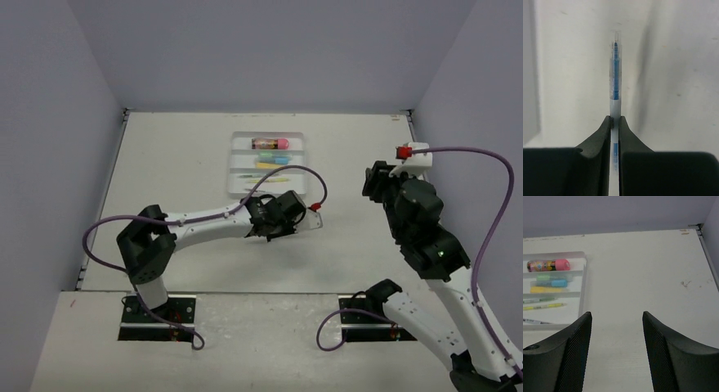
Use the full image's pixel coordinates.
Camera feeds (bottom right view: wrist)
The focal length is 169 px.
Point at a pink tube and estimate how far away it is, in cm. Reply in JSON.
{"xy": [548, 265], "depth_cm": 54.9}
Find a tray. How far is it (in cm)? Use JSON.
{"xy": [584, 278], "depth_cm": 54.3}
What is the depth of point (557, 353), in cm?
6.8
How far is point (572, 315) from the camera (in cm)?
49.6
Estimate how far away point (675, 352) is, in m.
0.066
